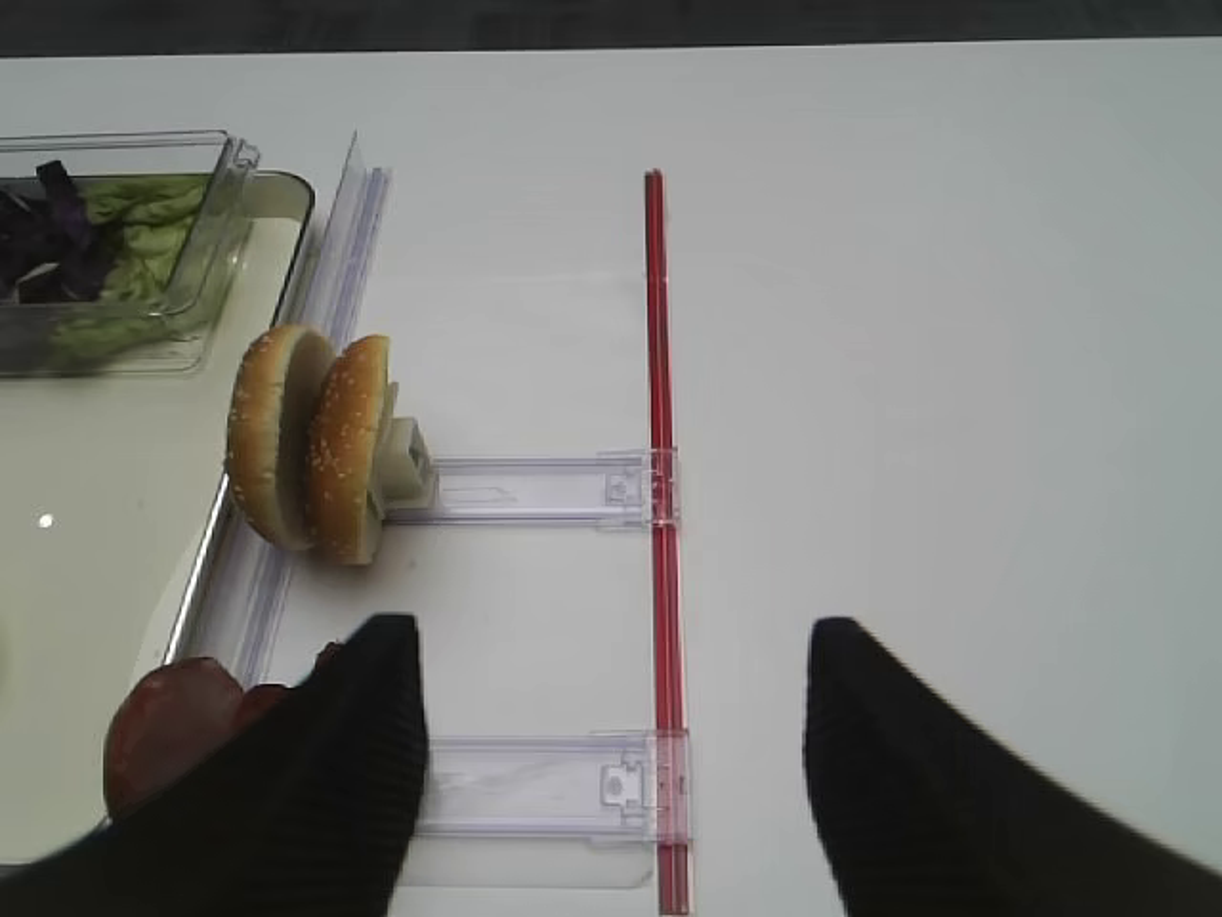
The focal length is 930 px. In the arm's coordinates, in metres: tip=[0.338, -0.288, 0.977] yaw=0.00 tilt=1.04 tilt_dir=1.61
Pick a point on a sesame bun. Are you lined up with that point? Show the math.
Sesame bun: at (287, 363)
Where the gripper would land, going straight down: below the image
Gap right in the image ~ -0.127 m
Gap up in the image ~ 0.181 m
Image right, in the arm's axes = (cos(yaw), sin(yaw)) = (cos(0.00), sin(0.00)) = (1.000, 0.000)
Image up, in the arm's axes = (-sin(yaw), cos(yaw)) = (0.000, 1.000)
Move = gap right * image right + gap up * image up = -0.127 * (1.000, 0.000) + 0.181 * (0.000, 1.000) = (-0.127, 0.181) m
Goal = tip + move = (0.338, -0.288) + (-0.127, 0.181) = (0.211, -0.107) m
Length of the move = sqrt((-0.127)**2 + 0.181**2) = 0.221 m
Lined up (within 0.02 m)? 0.221 >= 0.02, so no
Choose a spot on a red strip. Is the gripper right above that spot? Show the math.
Red strip: at (669, 650)
Where the gripper would land, going straight down: below the image
Gap right in the image ~ 0.010 m
Gap up in the image ~ 0.111 m
Image right, in the arm's axes = (cos(yaw), sin(yaw)) = (cos(0.00), sin(0.00)) = (1.000, 0.000)
Image up, in the arm's axes = (-sin(yaw), cos(yaw)) = (0.000, 1.000)
Move = gap right * image right + gap up * image up = 0.010 * (1.000, 0.000) + 0.111 * (0.000, 1.000) = (0.010, 0.111) m
Goal = tip + move = (0.338, -0.288) + (0.010, 0.111) = (0.348, -0.177) m
Length of the move = sqrt(0.010**2 + 0.111**2) = 0.111 m
Lined up (within 0.02 m)? 0.111 >= 0.02, so no
